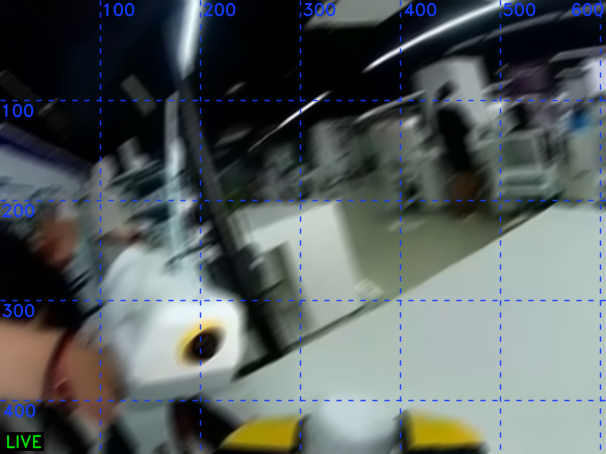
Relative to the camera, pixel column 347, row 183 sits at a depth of 5.29 m.
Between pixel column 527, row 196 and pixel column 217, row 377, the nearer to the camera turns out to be pixel column 217, row 377.
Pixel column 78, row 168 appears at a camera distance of 3.96 m.
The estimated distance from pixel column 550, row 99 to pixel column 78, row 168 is 5.93 m.
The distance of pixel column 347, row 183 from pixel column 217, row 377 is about 5.23 m.
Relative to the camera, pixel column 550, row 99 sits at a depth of 2.38 m.
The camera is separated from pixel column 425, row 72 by 4.76 m.
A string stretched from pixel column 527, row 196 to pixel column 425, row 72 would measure 3.47 m.
